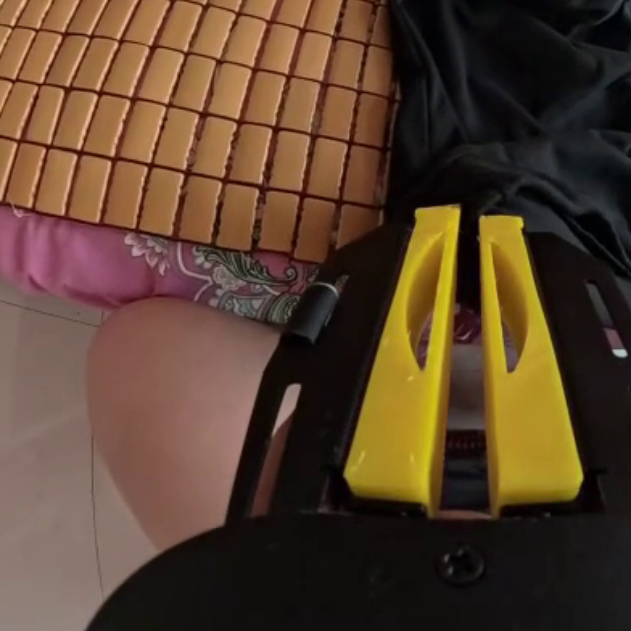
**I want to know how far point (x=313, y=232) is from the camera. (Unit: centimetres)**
About 26.5 centimetres.

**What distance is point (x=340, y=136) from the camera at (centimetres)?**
About 26.7 centimetres.

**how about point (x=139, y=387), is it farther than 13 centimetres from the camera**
Yes.

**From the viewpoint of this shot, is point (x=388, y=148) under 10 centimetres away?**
No.

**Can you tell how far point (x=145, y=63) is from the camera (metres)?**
About 0.257 metres.

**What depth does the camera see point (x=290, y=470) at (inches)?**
About 2.9 inches.

